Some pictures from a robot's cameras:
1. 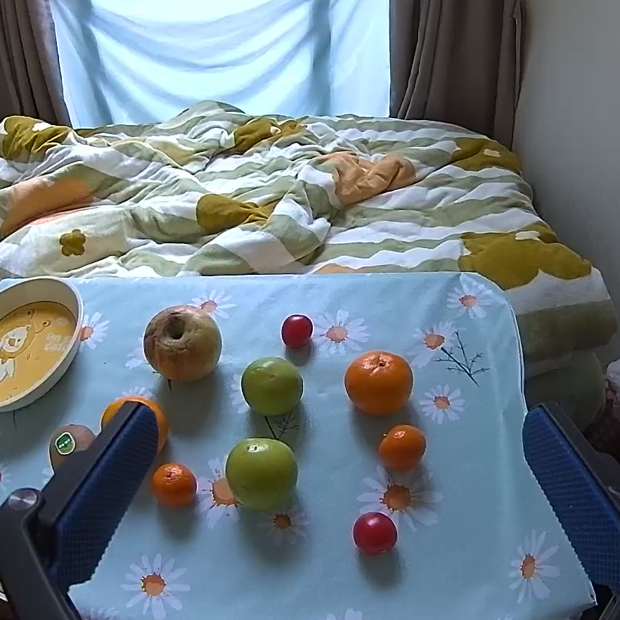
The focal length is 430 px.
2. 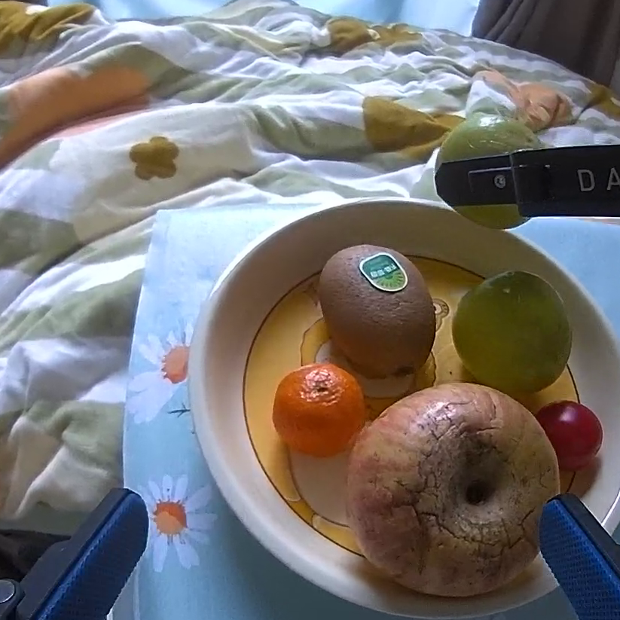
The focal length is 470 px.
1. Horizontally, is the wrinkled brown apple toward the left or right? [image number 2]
right
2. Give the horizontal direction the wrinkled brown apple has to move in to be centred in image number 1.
right
